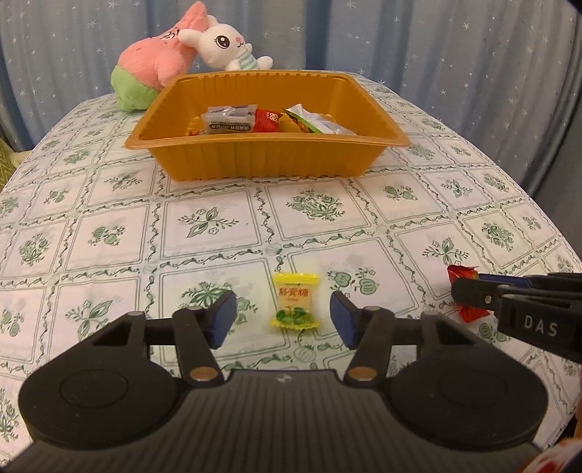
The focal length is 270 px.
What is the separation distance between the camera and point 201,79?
1.106ft

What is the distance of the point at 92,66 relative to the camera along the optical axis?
0.601 metres

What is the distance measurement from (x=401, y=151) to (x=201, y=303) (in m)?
0.320

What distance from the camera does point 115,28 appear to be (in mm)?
533

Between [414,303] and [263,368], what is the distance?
11.9cm

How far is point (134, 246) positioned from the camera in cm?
20.7

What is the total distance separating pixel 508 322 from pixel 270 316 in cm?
14.8

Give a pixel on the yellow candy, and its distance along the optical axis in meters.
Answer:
(295, 299), 0.170 meters

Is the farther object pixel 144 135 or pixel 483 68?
pixel 483 68

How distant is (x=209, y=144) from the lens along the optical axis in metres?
0.225

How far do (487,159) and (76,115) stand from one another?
33.15 inches

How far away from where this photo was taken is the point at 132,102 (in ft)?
1.233

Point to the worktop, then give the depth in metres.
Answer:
[204,222], 0.231 metres

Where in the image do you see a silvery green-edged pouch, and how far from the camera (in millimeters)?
(312, 121), 299 millimeters

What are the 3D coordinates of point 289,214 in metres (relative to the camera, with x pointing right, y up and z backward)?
(0.006, 0.014, -0.242)

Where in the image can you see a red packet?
(266, 120)

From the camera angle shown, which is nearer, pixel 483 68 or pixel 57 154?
pixel 57 154

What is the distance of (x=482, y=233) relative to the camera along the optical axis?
0.237m

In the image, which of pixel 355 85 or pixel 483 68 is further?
pixel 483 68

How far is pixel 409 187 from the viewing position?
11.09 inches

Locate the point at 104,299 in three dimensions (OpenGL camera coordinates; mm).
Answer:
(-136, -53, -169)

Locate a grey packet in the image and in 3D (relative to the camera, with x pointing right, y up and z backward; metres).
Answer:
(228,120), at (-0.046, 0.092, -0.212)
